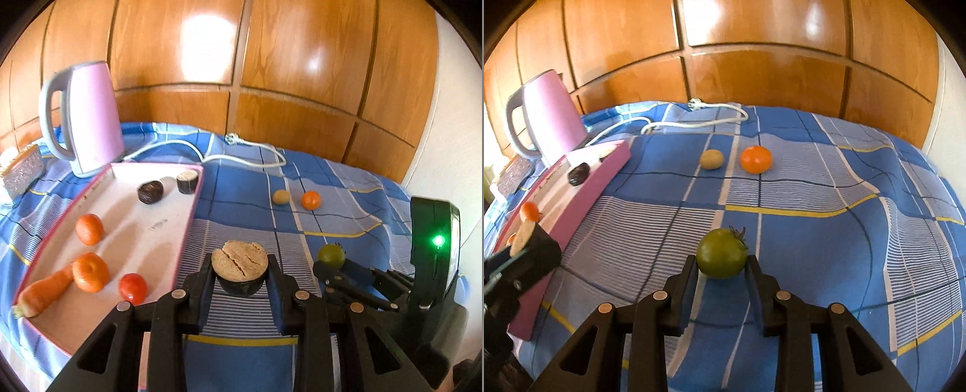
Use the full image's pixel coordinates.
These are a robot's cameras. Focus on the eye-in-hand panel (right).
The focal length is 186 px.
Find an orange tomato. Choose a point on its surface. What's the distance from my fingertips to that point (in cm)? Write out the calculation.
Where the fingertips would meet: pixel (722, 261), depth ≈ 12.9 cm
Orange tomato: pixel (756, 159), depth ≈ 20.1 cm
Forward = object depth − fingertip depth = 20.1 − 12.9 = 7.2 cm
Right of the fingertips ≈ 3.8 cm
Down from the fingertips ≈ -9.4 cm
Straight-line distance = √(forward² + right² + down²) = √(7.2² + 3.8² + (-9.4)²) = 12.4 cm
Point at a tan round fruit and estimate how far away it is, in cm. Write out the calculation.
Pixel: (712, 159)
Edge pixels: (699, 160), (724, 158)
Apparent size = √((724 − 699)² + (160 − 158)²) = 25 px
Physical size ≈ 3.1 cm
Distance from the camera = focal length × physical size / apparent size = 186 × 3.1 / 25 = 23.1 cm
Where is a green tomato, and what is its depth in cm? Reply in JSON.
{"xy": [721, 252], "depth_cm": 10.5}
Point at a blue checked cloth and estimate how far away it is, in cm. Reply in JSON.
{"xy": [816, 242], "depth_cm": 14.4}
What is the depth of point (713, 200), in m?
0.191
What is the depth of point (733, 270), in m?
0.106
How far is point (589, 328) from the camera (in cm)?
4.9
